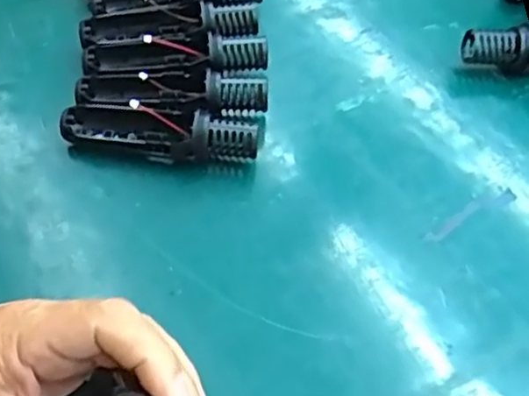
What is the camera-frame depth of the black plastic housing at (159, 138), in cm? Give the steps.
Edge pixels: (60, 130), (259, 139)
Real size across the view ≈ 12.3 cm
Size in pixels = √((259 − 60)² + (139 − 130)²) = 199 px
Focal length ≈ 670 px
Depth = focal length × real size ÷ size in pixels = 670 × 12.3 ÷ 199 = 41.4 cm
